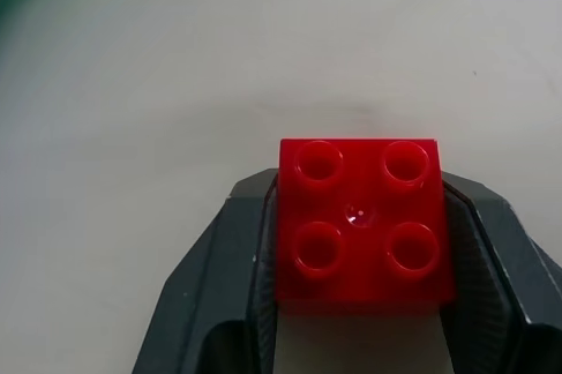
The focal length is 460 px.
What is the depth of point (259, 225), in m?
0.073
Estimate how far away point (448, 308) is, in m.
0.083
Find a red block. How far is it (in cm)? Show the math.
Location: (362, 223)
Edges: (364, 139), (364, 313)
Size in pixels = 313 - 139 = 174 px
Physical size ≈ 3.3 cm
Distance from the camera = focal length * physical size / size in pixels = 460 * 3.3 / 174 = 8.7 cm
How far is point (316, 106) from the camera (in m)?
0.112
